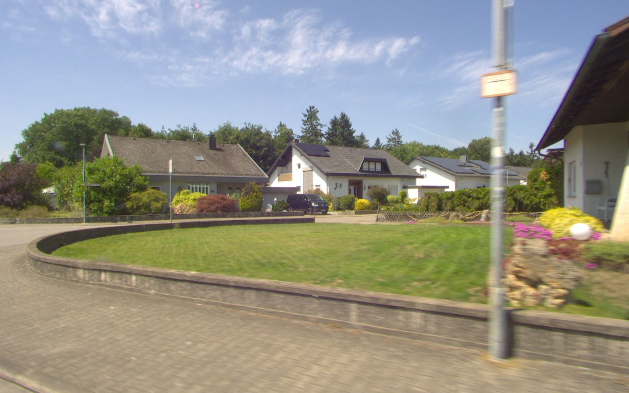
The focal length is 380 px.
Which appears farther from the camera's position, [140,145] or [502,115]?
[140,145]

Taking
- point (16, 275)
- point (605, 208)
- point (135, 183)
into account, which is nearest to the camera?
point (16, 275)

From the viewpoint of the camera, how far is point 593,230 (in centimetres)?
736

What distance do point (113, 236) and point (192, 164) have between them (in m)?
22.0

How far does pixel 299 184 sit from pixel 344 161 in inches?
247

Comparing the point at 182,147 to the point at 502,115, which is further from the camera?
the point at 182,147

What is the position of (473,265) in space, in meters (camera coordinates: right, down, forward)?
(2.77, 1.17, 6.80)

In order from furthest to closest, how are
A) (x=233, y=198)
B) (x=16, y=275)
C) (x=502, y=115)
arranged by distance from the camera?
(x=233, y=198) → (x=16, y=275) → (x=502, y=115)

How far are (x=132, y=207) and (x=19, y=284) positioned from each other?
22.4m

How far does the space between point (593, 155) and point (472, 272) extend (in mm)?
10007

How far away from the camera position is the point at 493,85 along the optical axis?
336cm

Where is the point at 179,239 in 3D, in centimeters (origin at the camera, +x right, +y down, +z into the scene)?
(-473, 145, 1297)

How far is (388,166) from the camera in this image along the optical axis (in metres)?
48.9

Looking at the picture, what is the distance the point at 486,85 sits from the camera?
132 inches

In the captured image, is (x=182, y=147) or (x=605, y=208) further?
(x=182, y=147)

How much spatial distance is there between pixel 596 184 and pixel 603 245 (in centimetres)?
856

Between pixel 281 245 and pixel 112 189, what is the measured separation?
70.3ft

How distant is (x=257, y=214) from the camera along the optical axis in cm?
3071

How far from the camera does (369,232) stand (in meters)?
13.1

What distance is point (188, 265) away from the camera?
8.13 metres

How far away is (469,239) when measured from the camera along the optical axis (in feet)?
30.5

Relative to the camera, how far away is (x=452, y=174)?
5401 centimetres

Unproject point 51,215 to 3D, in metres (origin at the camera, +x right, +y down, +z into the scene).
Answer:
(-19.11, 1.31, 26.48)
